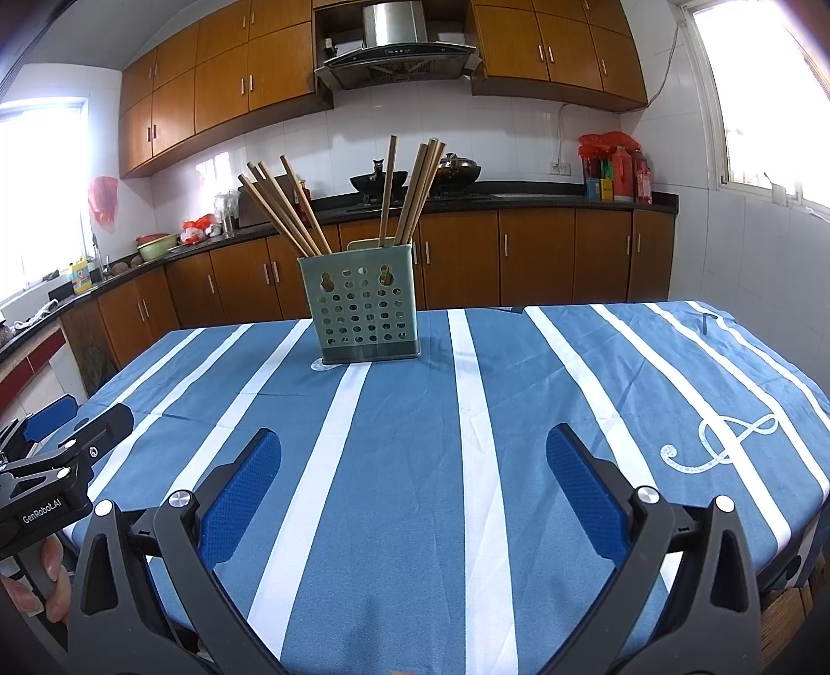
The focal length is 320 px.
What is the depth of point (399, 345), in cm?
39.8
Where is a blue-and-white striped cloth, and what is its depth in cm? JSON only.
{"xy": [413, 535], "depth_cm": 18.3}
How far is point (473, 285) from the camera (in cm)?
154.2
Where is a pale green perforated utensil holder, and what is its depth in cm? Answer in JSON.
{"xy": [361, 306], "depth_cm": 37.1}
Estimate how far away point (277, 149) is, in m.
1.701
